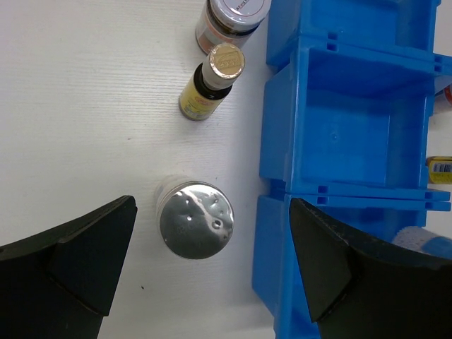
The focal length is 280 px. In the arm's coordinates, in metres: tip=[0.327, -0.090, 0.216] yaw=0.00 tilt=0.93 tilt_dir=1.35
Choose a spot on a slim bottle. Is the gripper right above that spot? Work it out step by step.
Slim bottle: at (210, 82)
Spot straight below the gripper: (193, 196)
Offset right in the image ≈ 0.016 m
Offset up in the image ≈ 0.088 m
Image right, in the arm's axes = (cos(yaw), sin(yaw)) = (cos(0.00), sin(0.00)) = (1.000, 0.000)
Image up, in the arm's axes = (-sin(yaw), cos(yaw)) = (0.000, 1.000)
Move = offset right × image right + offset up × image up = 0.016 × (1.000, 0.000) + 0.088 × (0.000, 1.000) = (0.016, 0.088) m
Goal = tip + move = (0.327, -0.090) + (0.016, 0.088) = (0.343, -0.002) m
Length of the move = √(0.016² + 0.088²) = 0.089 m
Lined up (within 0.02 m)? 0.089 ≥ 0.02, so no
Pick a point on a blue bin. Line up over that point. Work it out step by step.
Blue bin: at (397, 27)
Spot straight below the gripper: (193, 196)
Offset right in the image ≈ 0.329 m
Offset up in the image ≈ 0.236 m
Image right, in the arm's axes = (cos(yaw), sin(yaw)) = (cos(0.00), sin(0.00)) = (1.000, 0.000)
Image up, in the arm's axes = (-sin(yaw), cos(yaw)) = (0.000, 1.000)
Move = offset right × image right + offset up × image up = 0.329 × (1.000, 0.000) + 0.236 × (0.000, 1.000) = (0.329, 0.236) m
Goal = tip + move = (0.327, -0.090) + (0.329, 0.236) = (0.656, 0.146) m
Length of the move = √(0.329² + 0.236²) = 0.405 m
Lined up before moving (within 0.02 m)? 0.405 ≥ 0.02, so no
